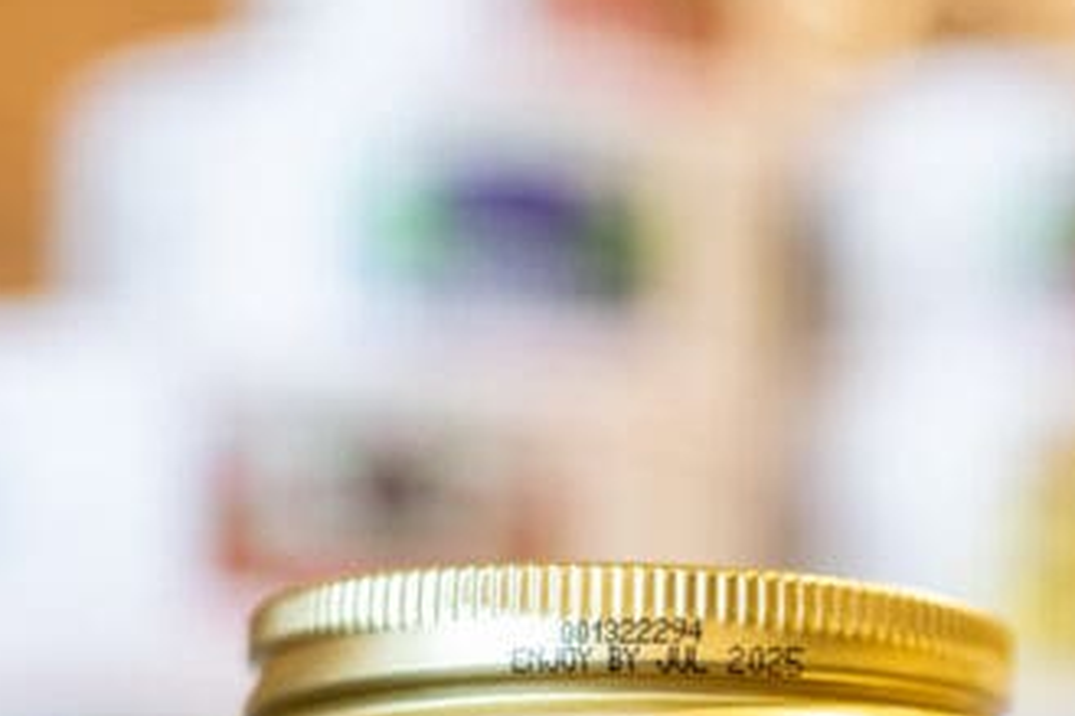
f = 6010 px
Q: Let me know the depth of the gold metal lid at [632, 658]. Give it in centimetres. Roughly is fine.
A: 54 cm
